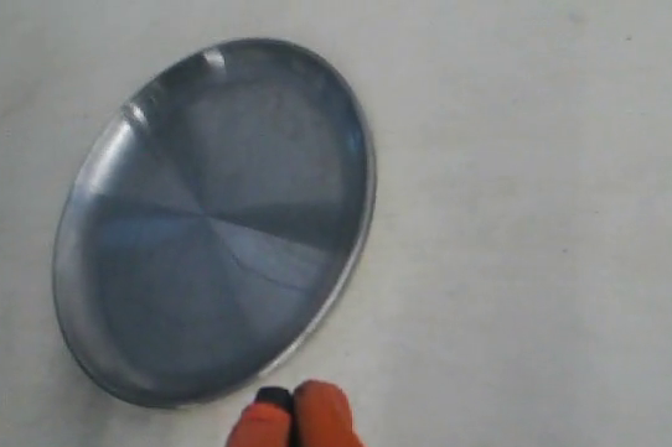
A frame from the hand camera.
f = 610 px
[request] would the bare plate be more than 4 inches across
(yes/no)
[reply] Yes
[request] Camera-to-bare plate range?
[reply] About 16.9 inches
